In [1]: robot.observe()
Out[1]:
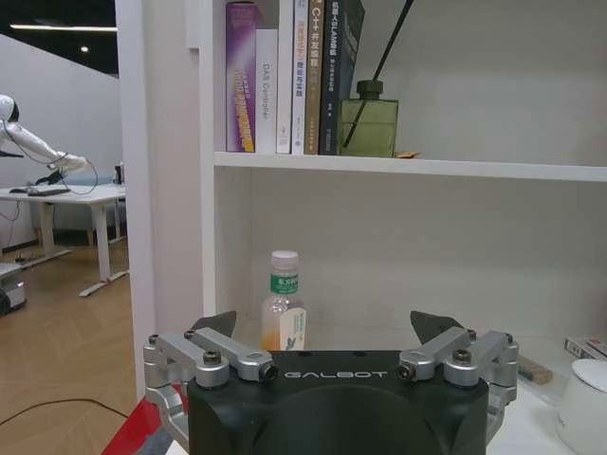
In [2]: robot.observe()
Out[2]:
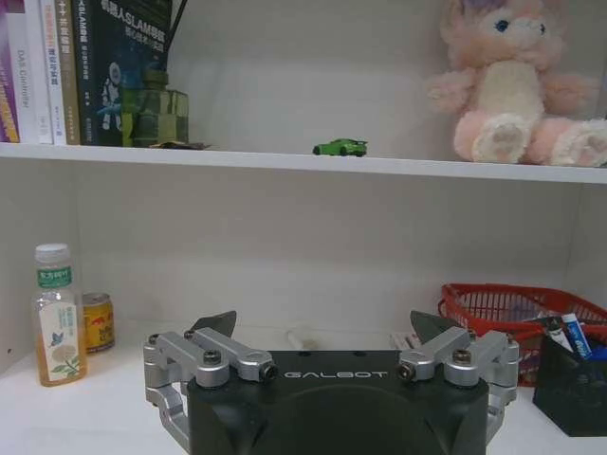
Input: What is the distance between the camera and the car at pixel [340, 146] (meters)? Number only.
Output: 0.50
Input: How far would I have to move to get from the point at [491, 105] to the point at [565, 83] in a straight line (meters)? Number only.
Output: 0.13
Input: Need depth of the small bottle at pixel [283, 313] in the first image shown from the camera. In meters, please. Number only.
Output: 0.54
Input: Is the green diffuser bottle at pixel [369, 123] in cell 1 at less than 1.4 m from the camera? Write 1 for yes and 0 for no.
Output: 1
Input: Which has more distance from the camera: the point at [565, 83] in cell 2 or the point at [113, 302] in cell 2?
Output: point at [113, 302] in cell 2
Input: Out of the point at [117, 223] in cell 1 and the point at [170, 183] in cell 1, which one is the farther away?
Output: point at [117, 223] in cell 1
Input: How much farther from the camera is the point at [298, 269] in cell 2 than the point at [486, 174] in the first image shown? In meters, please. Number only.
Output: 0.27
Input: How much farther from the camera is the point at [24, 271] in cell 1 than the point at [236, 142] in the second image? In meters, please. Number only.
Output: 2.63
